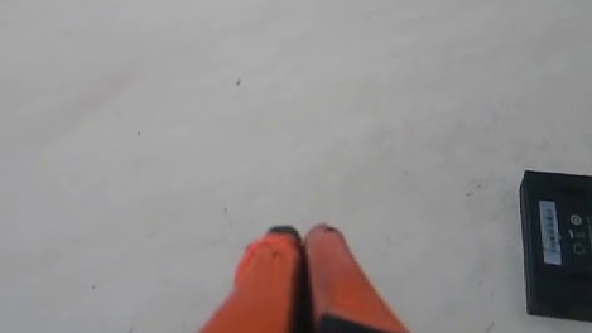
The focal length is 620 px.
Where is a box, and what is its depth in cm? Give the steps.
Position in the image: (578, 244)
Edge pixels: (574, 174), (583, 320)
Apparent size = √((583 - 574)² + (320 - 174)²) = 146 px
Physical size ≈ 8.4 cm
Distance = focal length · physical size / apparent size = 620 · 8.4 / 146 = 35.7 cm
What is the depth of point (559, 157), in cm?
41.7
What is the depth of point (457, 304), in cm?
36.1
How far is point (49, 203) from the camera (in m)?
0.433
